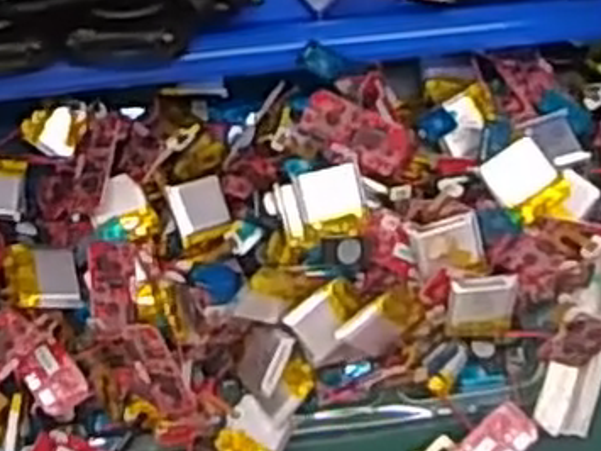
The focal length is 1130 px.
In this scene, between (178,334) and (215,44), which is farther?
(215,44)

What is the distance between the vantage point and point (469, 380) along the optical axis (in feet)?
1.171

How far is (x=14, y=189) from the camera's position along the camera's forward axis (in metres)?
0.318

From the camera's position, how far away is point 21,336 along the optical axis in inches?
12.10

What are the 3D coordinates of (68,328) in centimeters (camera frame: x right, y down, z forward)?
(-6.7, 3.0, 32.2)

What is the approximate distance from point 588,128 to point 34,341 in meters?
0.175

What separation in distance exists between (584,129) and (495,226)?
47 millimetres

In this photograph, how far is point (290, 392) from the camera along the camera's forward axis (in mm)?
330

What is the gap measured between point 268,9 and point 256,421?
0.124 meters

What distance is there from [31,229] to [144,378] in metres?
0.056

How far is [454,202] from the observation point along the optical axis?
0.325 m

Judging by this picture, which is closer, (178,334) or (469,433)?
(178,334)

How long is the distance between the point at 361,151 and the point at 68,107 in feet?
0.289

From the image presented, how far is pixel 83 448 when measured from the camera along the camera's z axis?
1.087 feet

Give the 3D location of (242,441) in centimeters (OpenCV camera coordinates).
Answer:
(-1.7, 6.3, 33.0)

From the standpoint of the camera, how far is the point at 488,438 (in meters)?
0.347

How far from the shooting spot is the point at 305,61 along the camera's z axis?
0.314 meters

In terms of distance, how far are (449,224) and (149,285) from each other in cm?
8.6

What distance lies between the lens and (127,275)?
1.046ft

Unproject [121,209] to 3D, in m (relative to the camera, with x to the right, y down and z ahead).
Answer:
(-0.052, -0.005, 0.327)

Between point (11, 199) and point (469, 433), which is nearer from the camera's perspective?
point (11, 199)
